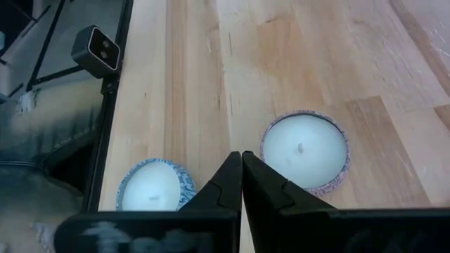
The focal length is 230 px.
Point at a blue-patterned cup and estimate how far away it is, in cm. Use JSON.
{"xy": [157, 186], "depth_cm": 18.3}
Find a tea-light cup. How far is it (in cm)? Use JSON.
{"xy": [305, 151], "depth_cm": 16.3}
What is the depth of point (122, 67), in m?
0.31
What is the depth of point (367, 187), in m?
0.17
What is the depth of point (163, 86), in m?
0.27
